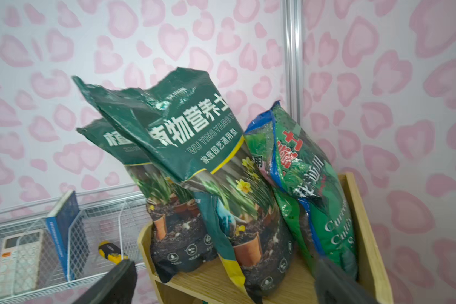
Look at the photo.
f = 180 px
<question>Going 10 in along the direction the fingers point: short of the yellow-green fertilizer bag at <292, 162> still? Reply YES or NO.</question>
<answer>NO</answer>
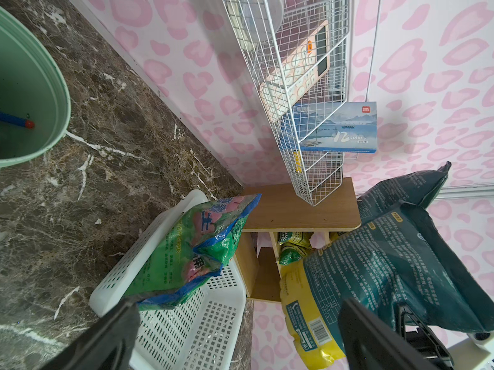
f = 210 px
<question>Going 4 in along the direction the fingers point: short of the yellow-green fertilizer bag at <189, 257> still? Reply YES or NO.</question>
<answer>YES</answer>
